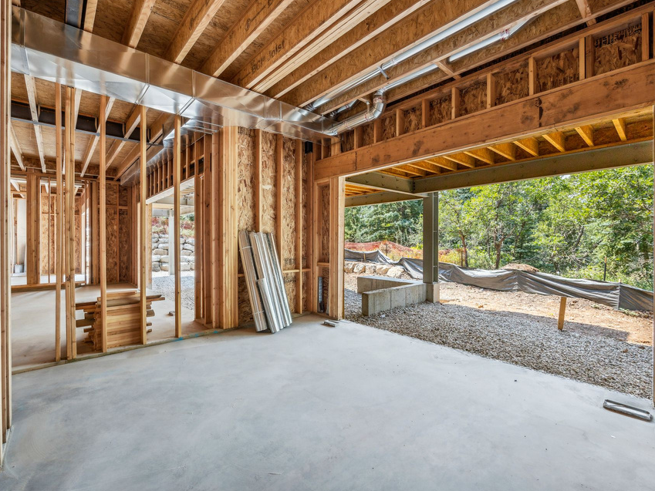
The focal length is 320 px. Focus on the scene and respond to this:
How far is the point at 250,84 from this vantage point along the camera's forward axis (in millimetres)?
4155

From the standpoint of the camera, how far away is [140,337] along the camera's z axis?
4.26 metres

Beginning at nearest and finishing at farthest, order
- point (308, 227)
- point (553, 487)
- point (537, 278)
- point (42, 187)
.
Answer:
point (553, 487) < point (308, 227) < point (537, 278) < point (42, 187)

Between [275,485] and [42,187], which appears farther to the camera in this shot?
[42,187]

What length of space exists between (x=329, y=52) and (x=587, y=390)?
4.36 metres

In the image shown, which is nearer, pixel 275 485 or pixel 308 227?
pixel 275 485

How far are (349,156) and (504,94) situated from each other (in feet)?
7.65

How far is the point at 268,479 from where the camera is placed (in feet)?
6.18

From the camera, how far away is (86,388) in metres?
3.02

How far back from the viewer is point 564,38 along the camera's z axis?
10.2ft

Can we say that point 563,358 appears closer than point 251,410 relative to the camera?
No

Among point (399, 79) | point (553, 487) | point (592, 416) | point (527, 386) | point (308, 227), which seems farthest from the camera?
point (308, 227)

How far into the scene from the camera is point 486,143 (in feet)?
12.2

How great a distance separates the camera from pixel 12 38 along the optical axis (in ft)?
9.28

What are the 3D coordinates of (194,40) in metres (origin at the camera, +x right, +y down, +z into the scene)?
(-1.34, -2.08, 3.28)

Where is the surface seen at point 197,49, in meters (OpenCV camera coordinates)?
(-1.60, -2.41, 3.98)

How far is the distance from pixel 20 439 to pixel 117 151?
622cm

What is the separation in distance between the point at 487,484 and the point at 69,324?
4.31m

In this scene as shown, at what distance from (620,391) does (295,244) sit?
459cm

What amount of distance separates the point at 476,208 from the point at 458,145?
11.8 m

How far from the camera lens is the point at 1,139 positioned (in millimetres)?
2138

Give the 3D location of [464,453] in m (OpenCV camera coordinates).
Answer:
(0.90, 1.37, 2.11)

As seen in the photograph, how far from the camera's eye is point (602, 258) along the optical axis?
10710mm
